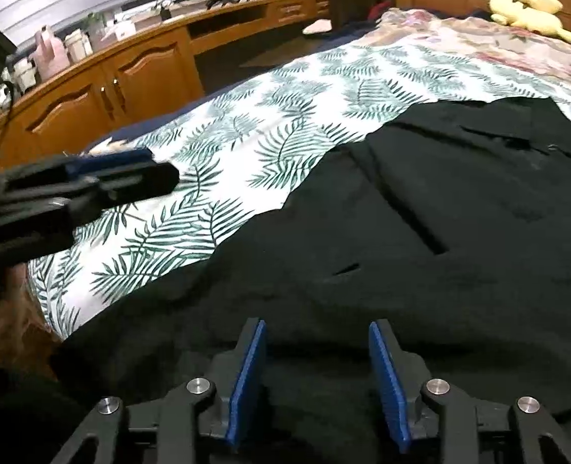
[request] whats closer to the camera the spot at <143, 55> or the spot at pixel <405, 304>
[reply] the spot at pixel <405, 304>
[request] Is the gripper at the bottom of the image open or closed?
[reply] Open
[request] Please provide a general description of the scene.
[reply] A large piece of black fabric, apparently a garment, is spread over a white sheet with a green leaf pattern. A gripper with two blue-edged fingers is positioned above the fabric. Wooden furniture with bottles on top stands in the upper left, and a yellow plush toy is visible in the upper right.
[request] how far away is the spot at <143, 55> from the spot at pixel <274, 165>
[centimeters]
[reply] 92.2 cm
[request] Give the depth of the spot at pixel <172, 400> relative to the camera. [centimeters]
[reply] 7.1 cm
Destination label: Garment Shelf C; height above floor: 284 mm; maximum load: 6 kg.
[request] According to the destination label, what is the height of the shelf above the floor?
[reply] 284 mm
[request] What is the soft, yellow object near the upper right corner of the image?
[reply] A plush toy
